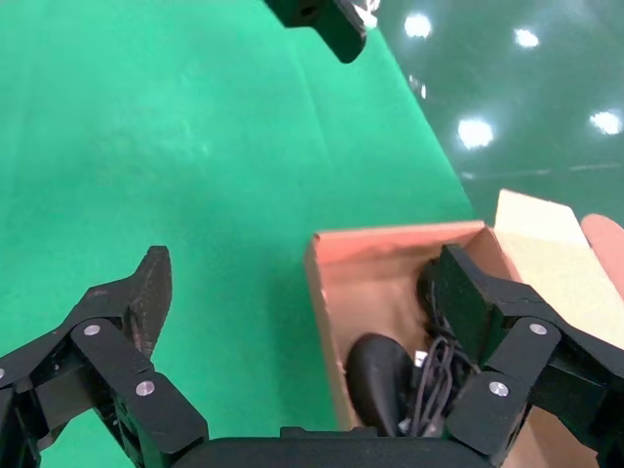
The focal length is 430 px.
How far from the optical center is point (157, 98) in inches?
19.52

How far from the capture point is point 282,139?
0.50 metres

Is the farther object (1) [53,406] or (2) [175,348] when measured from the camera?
(2) [175,348]

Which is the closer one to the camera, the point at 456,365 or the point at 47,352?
the point at 47,352

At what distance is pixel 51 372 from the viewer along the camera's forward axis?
0.09m

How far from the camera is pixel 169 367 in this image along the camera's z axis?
339 millimetres

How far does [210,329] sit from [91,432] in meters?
0.12

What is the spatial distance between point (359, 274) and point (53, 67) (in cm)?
43.7

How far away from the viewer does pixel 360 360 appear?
352mm

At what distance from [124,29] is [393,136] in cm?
38.7

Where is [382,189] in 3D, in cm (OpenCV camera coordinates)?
(8.0, -5.1, 49.7)

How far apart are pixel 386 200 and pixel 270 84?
8.67 inches

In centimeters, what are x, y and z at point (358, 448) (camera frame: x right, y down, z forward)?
(0.7, 3.4, 6.8)

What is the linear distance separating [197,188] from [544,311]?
37.8cm

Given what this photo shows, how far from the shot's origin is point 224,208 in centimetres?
43.4

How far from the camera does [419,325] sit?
404 mm

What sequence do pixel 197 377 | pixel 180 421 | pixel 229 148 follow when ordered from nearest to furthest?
pixel 180 421 → pixel 197 377 → pixel 229 148

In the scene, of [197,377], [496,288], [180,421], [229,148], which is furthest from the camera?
[229,148]

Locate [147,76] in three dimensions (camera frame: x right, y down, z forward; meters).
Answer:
(-0.204, -0.196, 0.514)

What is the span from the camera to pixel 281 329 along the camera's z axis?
0.38m

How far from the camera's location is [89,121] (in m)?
0.46

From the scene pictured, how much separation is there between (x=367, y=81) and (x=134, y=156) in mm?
337

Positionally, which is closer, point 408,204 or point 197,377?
point 197,377
